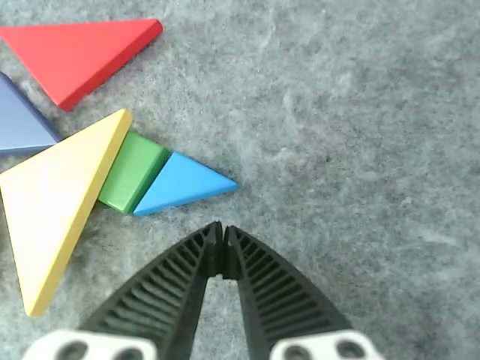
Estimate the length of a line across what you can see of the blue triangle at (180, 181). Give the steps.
True size ≈ 2.4 cm
Edges: (173, 153), (186, 203)
Size in the image = √((186 - 173)² + (203 - 153)²) = 52 px
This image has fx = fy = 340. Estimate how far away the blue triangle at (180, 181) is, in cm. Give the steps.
Depth = focal length · true size / size in the image = 340 · 2.4 / 52 = 15.7 cm
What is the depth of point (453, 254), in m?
0.137
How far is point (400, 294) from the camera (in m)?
0.136
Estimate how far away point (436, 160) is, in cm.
14.6
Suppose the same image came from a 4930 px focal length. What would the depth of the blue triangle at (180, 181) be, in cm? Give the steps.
Depth = focal length · true size / size in the image = 4930 · 2.4 / 52 = 227.5 cm
